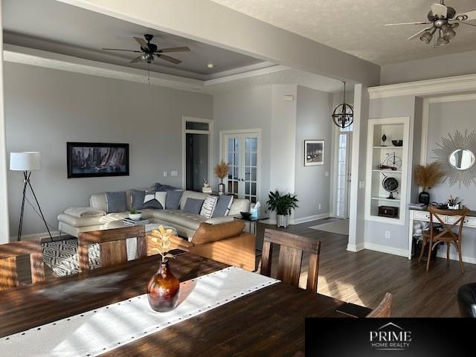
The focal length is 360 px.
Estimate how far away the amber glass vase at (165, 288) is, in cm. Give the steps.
Edges: (164, 259), (163, 312)
Physical size: about 24.1 cm
Size in the image = sqrt((164 - 163)^2 + (312 - 259)^2) = 53 px
Distance from the camera = focal length * physical size / size in the image = 360 * 24.1 / 53 = 163.7 cm
